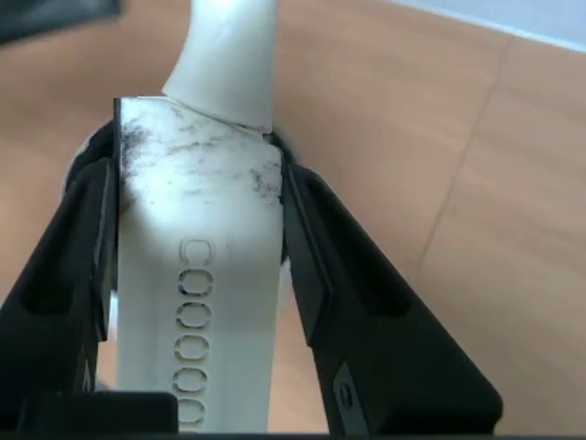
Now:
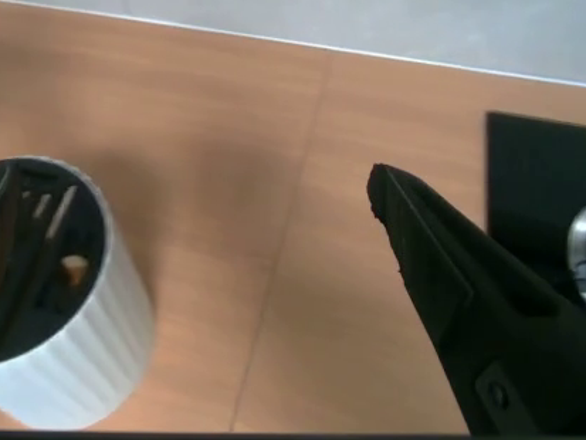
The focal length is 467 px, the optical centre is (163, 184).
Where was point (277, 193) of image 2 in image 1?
[429, 183]
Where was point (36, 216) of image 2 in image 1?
hidden
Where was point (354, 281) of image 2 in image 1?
[508, 293]
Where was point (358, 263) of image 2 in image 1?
[515, 275]
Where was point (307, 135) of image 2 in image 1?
[471, 126]
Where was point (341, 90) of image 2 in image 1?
[517, 81]
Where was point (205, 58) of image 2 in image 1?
[361, 25]
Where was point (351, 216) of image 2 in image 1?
[512, 223]
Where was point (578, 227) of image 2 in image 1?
out of view
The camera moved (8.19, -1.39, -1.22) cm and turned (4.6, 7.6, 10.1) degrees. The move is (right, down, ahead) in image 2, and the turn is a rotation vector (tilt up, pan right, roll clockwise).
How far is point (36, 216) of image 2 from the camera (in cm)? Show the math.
Same point in image 1: hidden, so can't triangulate
Depth by eye ≈ 29.9 cm
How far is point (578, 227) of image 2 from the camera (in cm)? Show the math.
Same point in image 1: out of view, so can't triangulate
Depth by eye ≈ 45.1 cm
